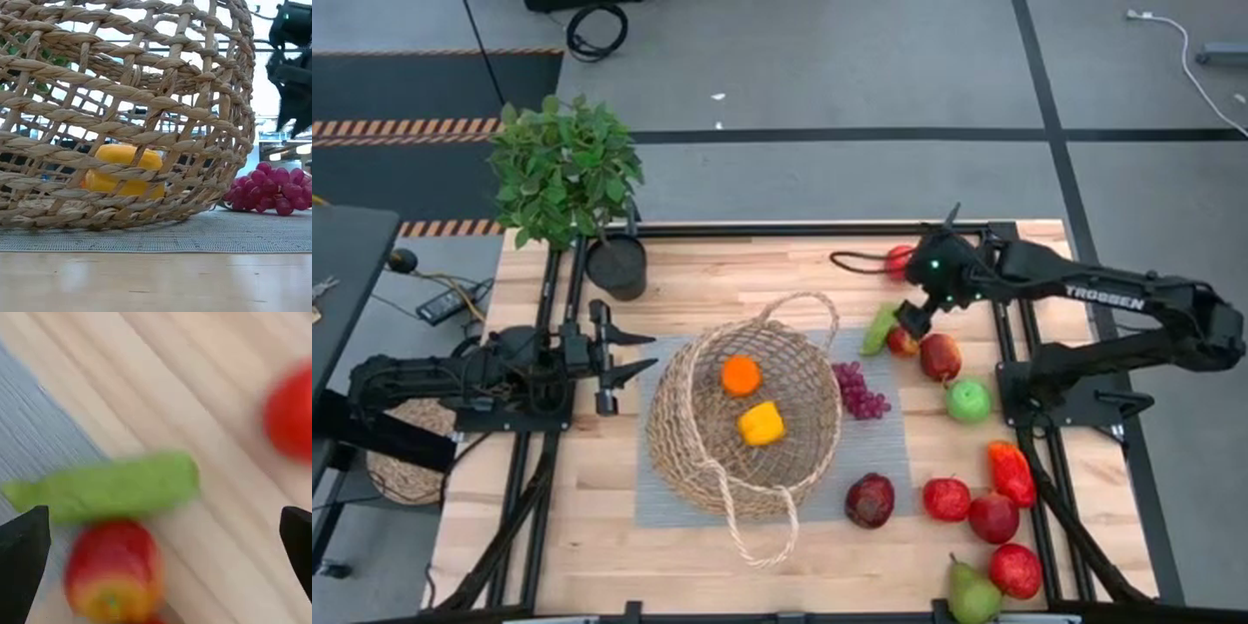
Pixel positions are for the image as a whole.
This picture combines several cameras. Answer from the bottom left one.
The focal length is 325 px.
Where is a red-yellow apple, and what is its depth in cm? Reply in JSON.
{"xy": [114, 569], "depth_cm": 17.8}
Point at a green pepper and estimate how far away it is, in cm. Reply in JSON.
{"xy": [107, 487], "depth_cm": 20.1}
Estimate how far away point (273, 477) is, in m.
0.24
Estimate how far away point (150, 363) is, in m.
0.25
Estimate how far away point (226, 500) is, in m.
0.24
